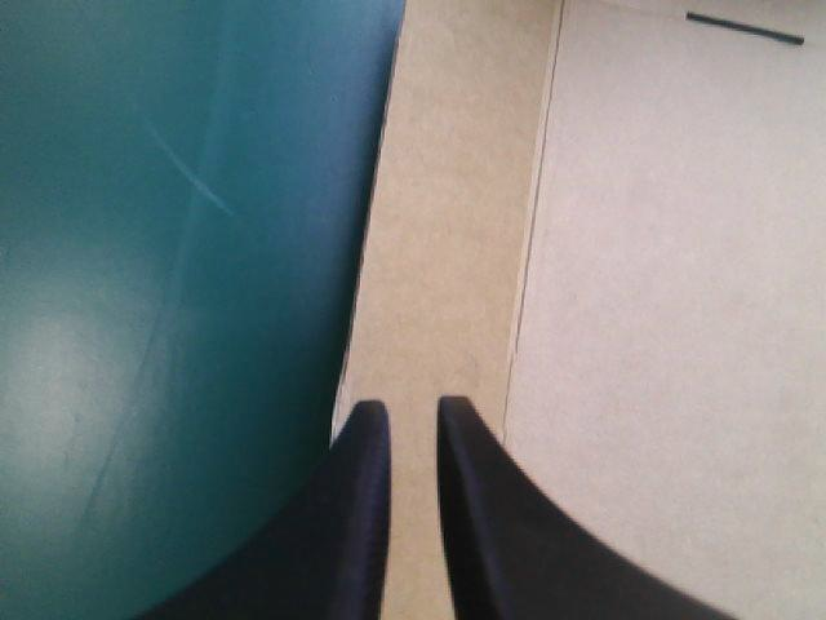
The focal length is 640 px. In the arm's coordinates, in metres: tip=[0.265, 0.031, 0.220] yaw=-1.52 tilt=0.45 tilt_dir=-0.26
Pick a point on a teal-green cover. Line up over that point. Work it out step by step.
Teal-green cover: at (190, 142)
Going straight down, the gripper lands at: (371, 390)
Offset right in the image ≈ -0.068 m
Offset up in the image ≈ 0.098 m
Image right, in the arm's axes = (cos(yaw), sin(yaw)) = (cos(-1.52), sin(-1.52)) = (0.051, -0.999)
Image up, in the arm's axes = (-sin(yaw), cos(yaw)) = (0.999, 0.051)
Move = offset right * image right + offset up * image up = -0.068 * (0.051, -0.999) + 0.098 * (0.999, 0.051) = (0.094, 0.073) m
Goal = tip + move = (0.265, 0.031) + (0.094, 0.073) = (0.359, 0.104) m
Distance to move = sqrt(0.094^2 + 0.073^2) = 0.119 m
Already lined up (within 0.02 m)? 0.119 >= 0.02, so no
